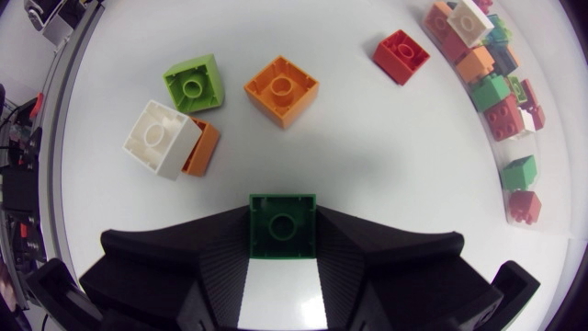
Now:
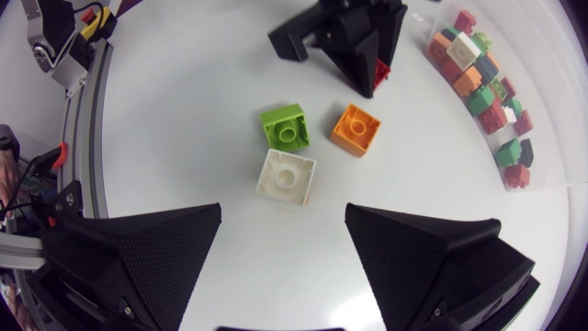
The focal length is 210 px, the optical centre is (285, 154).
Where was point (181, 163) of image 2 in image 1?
[113, 115]
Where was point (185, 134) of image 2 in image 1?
[123, 87]
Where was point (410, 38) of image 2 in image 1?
[404, 6]
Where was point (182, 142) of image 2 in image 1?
[119, 95]
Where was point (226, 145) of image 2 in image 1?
[149, 100]
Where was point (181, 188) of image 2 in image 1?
[107, 140]
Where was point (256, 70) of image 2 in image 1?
[203, 24]
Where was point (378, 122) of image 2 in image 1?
[313, 82]
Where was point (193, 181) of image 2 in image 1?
[116, 134]
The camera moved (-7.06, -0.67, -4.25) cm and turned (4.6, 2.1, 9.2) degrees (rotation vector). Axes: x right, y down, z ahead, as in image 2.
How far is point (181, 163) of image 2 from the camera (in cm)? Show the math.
Same point in image 1: (113, 115)
Lens distortion: too large to triangulate
Estimated depth ≈ 18.2 cm
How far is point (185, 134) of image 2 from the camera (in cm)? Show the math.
Same point in image 1: (123, 87)
Lens distortion: too large to triangulate
Estimated depth ≈ 19.0 cm
